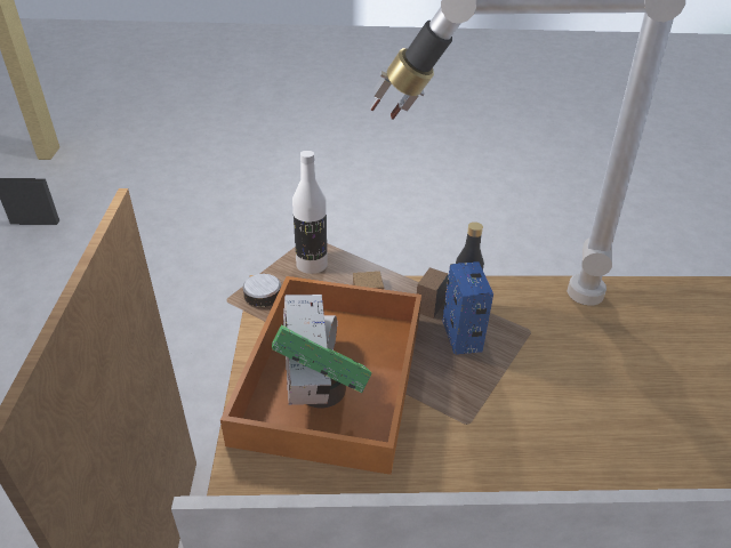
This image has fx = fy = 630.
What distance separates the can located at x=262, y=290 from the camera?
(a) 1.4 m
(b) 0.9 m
a
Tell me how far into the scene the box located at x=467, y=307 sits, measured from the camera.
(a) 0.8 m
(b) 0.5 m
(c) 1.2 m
c
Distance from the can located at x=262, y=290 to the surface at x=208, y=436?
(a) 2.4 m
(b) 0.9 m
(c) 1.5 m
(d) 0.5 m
b
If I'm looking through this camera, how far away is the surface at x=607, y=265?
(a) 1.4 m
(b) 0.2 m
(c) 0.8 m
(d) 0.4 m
a
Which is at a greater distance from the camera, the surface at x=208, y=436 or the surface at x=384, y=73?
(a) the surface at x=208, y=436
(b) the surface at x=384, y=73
a
